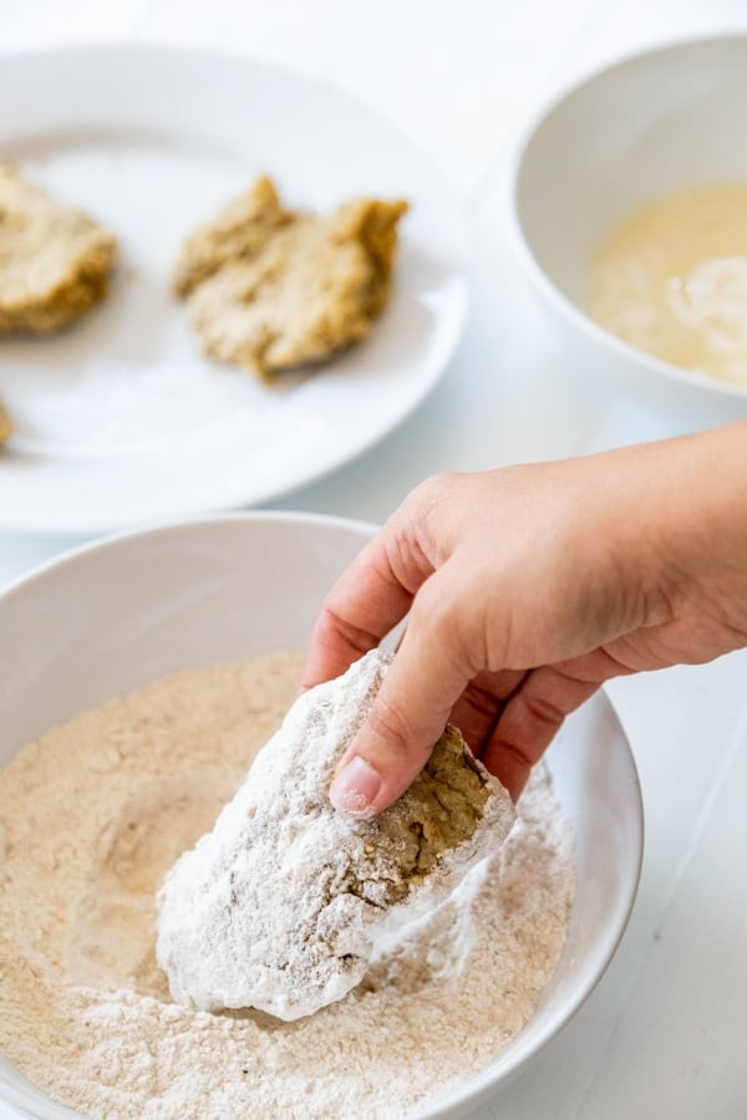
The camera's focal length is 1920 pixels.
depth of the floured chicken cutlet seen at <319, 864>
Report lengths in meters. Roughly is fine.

The depth is 0.47 m.

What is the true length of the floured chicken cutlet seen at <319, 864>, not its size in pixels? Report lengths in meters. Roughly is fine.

Around 0.10 m long.

